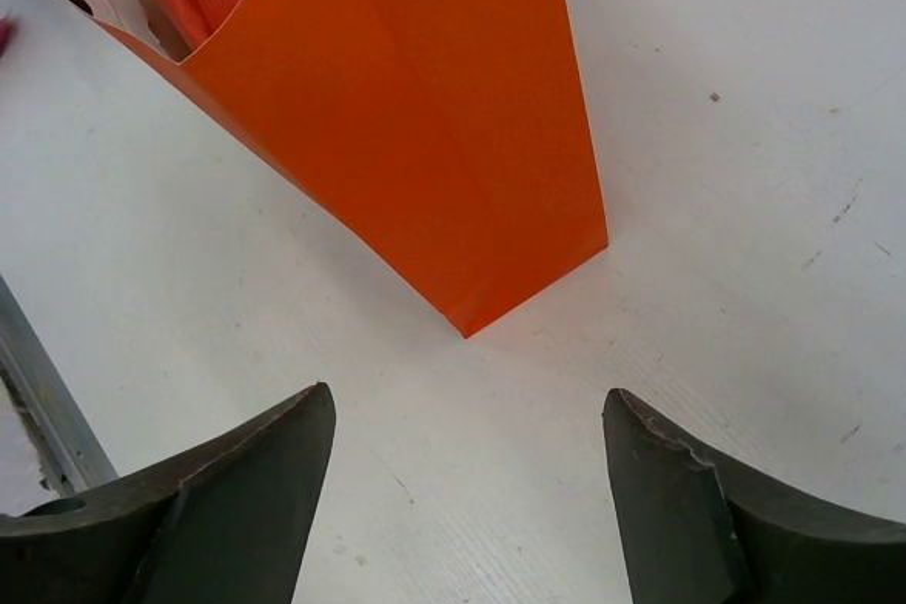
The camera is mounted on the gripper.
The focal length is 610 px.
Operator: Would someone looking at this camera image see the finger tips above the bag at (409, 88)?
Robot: no
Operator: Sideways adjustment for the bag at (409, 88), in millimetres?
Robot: left 22
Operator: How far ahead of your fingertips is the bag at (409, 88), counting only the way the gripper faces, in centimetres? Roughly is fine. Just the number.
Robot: 11
